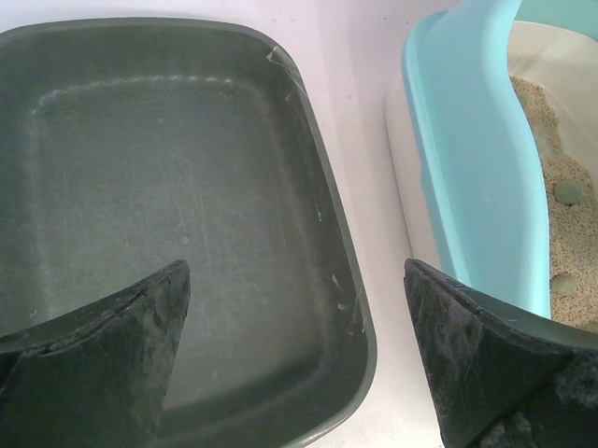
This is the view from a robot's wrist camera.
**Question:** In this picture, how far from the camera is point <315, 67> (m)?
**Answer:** 0.413 m.

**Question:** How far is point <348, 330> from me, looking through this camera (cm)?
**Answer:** 31.1 cm or so.

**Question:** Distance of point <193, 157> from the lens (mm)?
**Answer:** 344 mm from the camera.

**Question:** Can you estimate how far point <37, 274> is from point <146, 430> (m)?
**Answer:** Estimated: 0.235 m.

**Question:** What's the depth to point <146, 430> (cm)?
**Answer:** It's 10.8 cm away.

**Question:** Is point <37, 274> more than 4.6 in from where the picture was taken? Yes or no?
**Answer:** Yes.

